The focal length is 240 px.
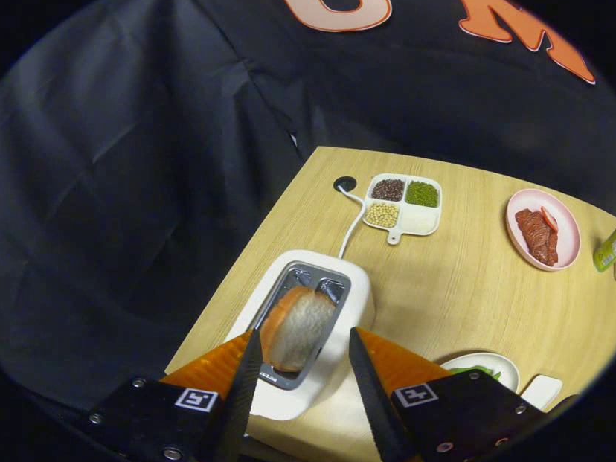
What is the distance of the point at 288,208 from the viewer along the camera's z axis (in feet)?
1.913

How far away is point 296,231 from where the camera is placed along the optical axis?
529mm

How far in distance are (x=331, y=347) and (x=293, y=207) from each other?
1.398 ft

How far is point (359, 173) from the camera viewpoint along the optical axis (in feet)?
1.918

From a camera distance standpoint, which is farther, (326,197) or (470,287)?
(326,197)

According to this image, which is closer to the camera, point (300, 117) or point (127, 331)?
point (127, 331)

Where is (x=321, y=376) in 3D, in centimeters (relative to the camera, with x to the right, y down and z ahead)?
(1.3, 15.4, 18.9)

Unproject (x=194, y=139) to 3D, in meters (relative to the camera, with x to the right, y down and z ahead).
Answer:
(-0.411, -0.384, 0.762)

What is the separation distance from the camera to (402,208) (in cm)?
45.5

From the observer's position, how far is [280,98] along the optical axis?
0.786 meters

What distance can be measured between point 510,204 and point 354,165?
403 millimetres

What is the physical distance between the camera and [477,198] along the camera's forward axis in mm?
429

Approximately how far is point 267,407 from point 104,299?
28.68 inches

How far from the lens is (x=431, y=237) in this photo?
1.363 feet

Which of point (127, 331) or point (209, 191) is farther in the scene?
point (209, 191)

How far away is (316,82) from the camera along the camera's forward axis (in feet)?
2.207

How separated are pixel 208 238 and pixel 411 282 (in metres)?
0.778
